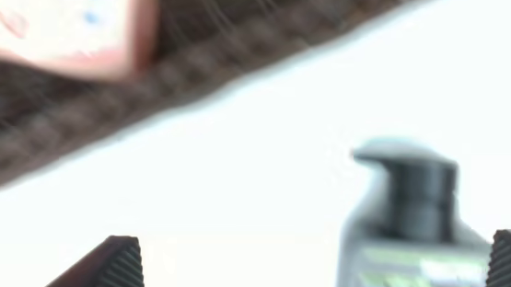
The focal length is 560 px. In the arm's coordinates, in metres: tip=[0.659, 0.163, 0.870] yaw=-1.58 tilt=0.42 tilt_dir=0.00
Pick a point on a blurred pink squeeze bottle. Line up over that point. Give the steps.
Blurred pink squeeze bottle: pixel (69, 10)
Where the gripper would land: (307, 191)
Gap right in the picture: about -0.088 m
Gap up in the picture: about 0.070 m
Picture right, in the arm's axes = (cos(yaw), sin(yaw)) = (cos(-1.58), sin(-1.58)) = (-0.009, -1.000)
Picture up, in the arm's axes = (-sin(yaw), cos(yaw)) = (1.000, -0.009)
Move = gap right * picture right + gap up * picture up = -0.088 * (-0.009, -1.000) + 0.070 * (1.000, -0.009) = (0.071, 0.087) m
Target = tip + move = (0.659, 0.163) + (0.071, 0.087) = (0.730, 0.250) m
Distance to move = sqrt(0.071^2 + 0.087^2) = 0.112 m
Lined up already (within 0.02 m)? 0.112 >= 0.02, so no
